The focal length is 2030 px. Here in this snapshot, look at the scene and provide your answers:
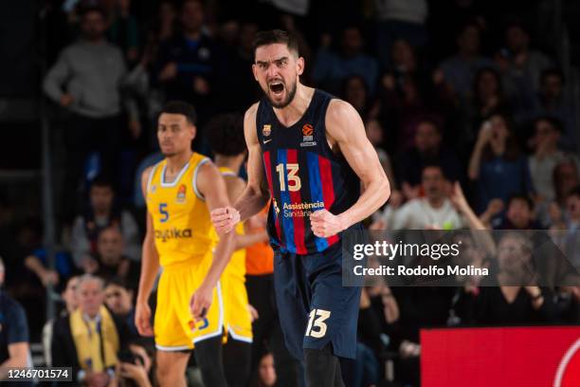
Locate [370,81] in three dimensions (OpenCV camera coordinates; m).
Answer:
(0.89, -1.25, 22.62)

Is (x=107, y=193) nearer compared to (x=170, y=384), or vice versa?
(x=170, y=384)

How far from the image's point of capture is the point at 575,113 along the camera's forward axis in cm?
2337

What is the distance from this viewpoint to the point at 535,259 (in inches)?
487

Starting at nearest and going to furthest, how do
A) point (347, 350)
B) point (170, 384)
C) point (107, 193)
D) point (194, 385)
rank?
point (347, 350), point (170, 384), point (194, 385), point (107, 193)

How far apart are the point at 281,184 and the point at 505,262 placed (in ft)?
5.87

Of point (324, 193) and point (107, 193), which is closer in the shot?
point (324, 193)

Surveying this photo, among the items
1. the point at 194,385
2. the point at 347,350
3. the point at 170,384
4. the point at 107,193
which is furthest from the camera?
the point at 107,193

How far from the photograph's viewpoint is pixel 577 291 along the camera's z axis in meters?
15.4

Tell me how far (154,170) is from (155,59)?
7.09m

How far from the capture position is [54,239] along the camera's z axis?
2077 centimetres

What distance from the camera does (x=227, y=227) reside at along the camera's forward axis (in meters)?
10.9

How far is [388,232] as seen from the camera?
11961 mm

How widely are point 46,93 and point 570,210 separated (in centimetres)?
551

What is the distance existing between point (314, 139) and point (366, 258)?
760 mm

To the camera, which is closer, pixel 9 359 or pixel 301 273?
pixel 301 273

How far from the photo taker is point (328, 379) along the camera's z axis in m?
10.6

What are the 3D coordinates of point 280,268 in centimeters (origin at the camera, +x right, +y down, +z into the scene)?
(-6, 42, 1142)

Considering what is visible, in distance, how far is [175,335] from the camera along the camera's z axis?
1324 centimetres

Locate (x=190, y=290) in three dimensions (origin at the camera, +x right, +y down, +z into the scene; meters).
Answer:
(-0.65, 0.63, 13.25)

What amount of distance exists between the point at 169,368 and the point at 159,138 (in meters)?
1.55

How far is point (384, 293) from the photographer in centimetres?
1722

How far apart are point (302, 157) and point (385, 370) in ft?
19.7
